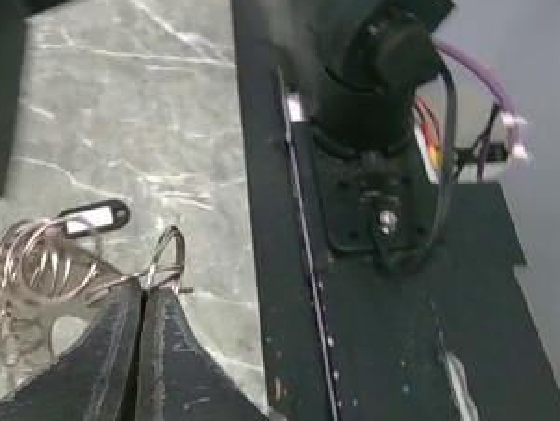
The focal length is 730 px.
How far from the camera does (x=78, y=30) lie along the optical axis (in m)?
0.588

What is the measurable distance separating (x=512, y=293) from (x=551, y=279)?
0.087 feet

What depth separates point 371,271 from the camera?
17.44 inches

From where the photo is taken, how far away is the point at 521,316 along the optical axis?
1.398ft

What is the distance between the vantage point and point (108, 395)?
0.088 meters

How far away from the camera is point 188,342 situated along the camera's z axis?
4.35 inches

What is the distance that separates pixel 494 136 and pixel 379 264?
0.438 ft

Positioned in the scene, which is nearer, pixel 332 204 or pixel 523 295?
pixel 523 295

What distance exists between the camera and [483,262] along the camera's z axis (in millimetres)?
448

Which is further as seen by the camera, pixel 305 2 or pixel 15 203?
pixel 15 203

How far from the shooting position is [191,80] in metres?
0.550

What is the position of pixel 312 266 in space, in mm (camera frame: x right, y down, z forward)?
(18, 34, 446)

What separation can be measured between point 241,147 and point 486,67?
0.194 meters

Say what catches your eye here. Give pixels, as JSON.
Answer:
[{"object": "keyring", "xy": [36, 279]}]

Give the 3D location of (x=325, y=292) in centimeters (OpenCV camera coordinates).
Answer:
(2.6, 4.8, 43.4)

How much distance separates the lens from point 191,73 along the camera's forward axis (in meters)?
0.556

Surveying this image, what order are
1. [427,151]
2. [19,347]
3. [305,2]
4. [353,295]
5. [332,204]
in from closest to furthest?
[305,2], [19,347], [353,295], [332,204], [427,151]

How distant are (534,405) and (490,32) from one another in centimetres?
30.6
